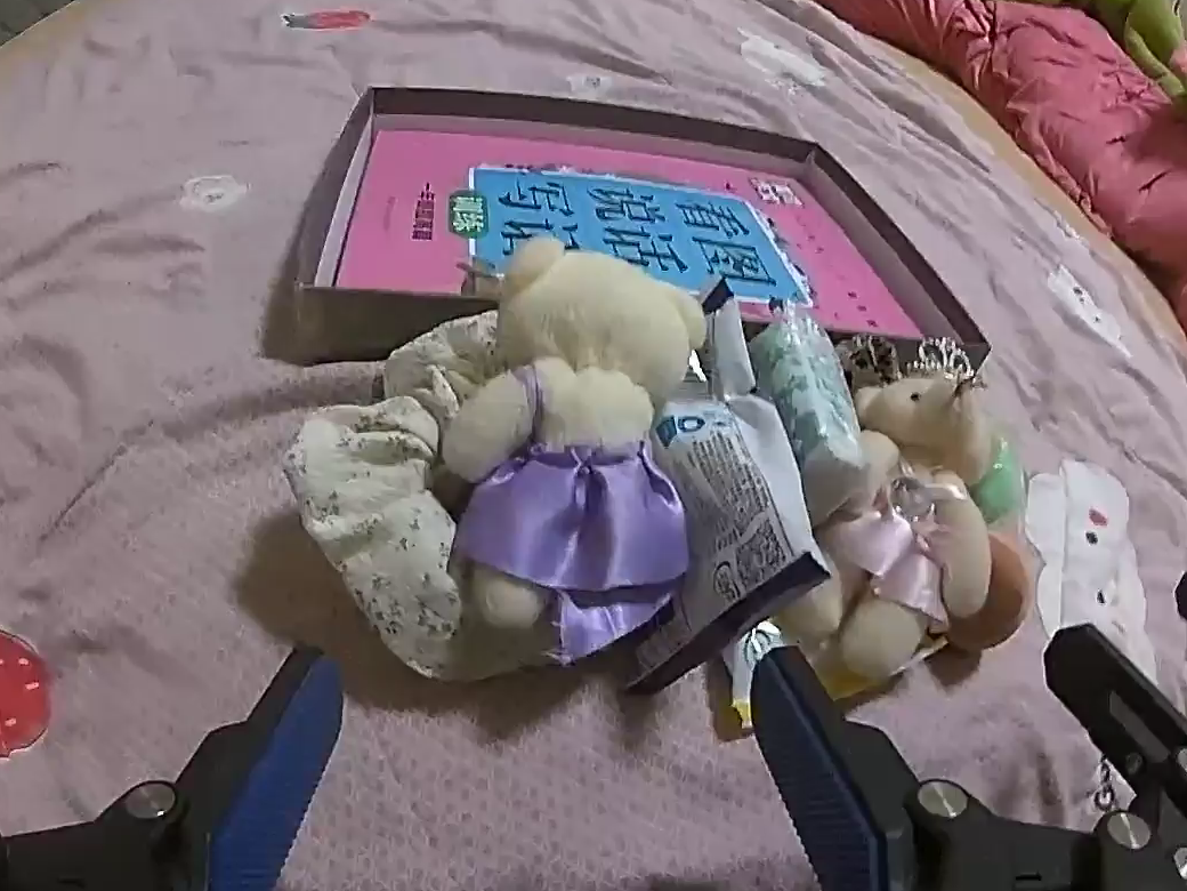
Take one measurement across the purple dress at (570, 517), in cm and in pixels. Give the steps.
True size ≈ 5.0 cm
Edges: (511, 454), (658, 610)
Size in the image = √((658 − 511)² + (610 − 454)²) = 214 px
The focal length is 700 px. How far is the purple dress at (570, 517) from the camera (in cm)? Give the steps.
Distance from the camera = focal length × true size ÷ size in the image = 700 × 5.0 ÷ 214 = 16.4 cm
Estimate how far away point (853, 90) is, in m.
0.50
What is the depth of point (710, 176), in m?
0.38
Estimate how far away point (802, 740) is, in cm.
9.4
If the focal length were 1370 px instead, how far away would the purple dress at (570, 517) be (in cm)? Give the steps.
Distance from the camera = focal length × true size ÷ size in the image = 1370 × 5.0 ÷ 214 = 32.0 cm
